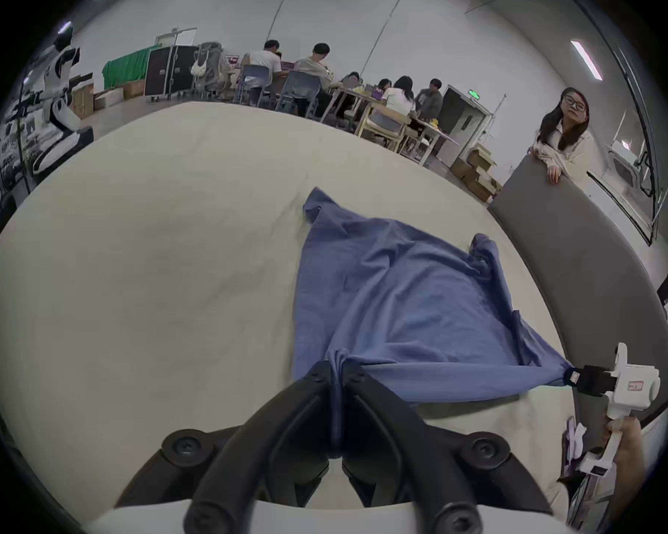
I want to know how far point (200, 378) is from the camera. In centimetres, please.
That's 16 cm.
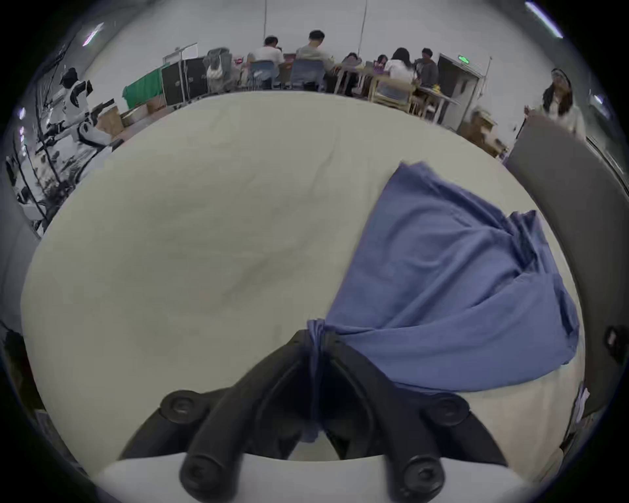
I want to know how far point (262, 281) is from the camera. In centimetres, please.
That's 14 cm.
